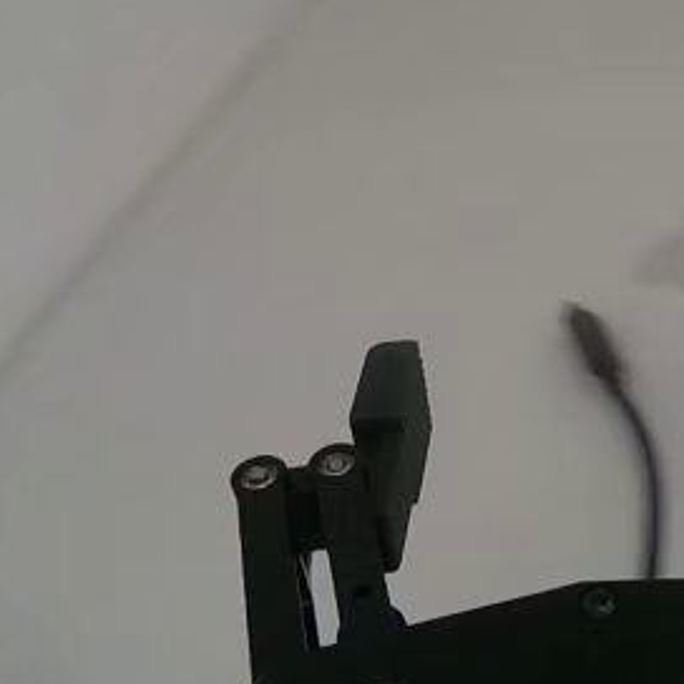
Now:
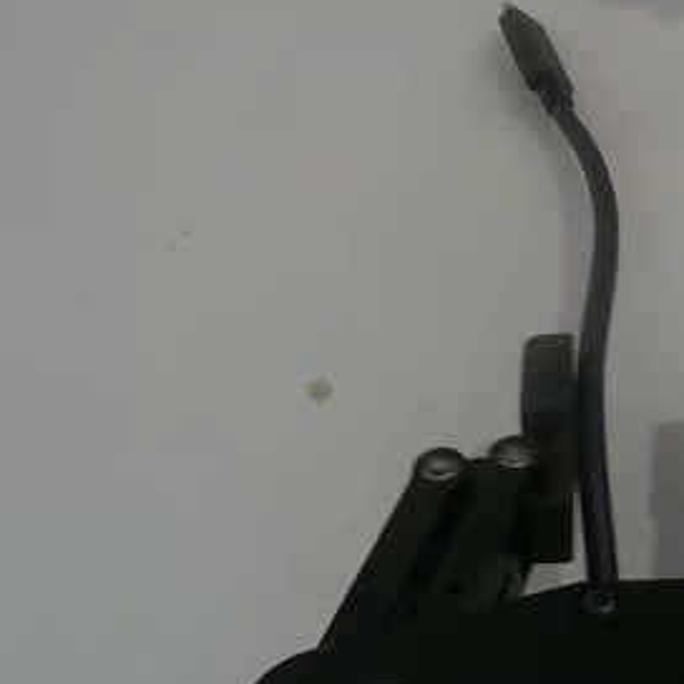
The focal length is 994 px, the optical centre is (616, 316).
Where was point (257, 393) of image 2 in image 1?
hidden
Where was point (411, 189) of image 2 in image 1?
[517, 469]
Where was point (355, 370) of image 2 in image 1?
hidden
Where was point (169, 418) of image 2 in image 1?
out of view
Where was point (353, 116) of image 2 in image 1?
[466, 413]
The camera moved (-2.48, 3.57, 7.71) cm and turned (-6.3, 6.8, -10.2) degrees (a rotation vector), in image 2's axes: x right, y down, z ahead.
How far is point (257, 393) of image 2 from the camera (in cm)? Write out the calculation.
Same point in image 1: hidden, so can't triangulate
Depth ≈ 20.6 cm
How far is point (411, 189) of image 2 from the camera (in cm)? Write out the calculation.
Same point in image 1: (517, 469)
Lens distortion: small
Corrected for the turn = (517, 469) rotated by (6.3, -6.8, 10.2) degrees = (382, 330)
Parallax in y = 330 - 189 = 141 px
Pixels from centre = 330 - 316 = 14 px
Depth = (focal length · move down - pixels from centre · move ahead) / parallax = (994 · 3.57 - 14 · 7.71) / 141 = (3548.58 - 107.94) / 141 = 3440.64 / 141 = 24.4 cm
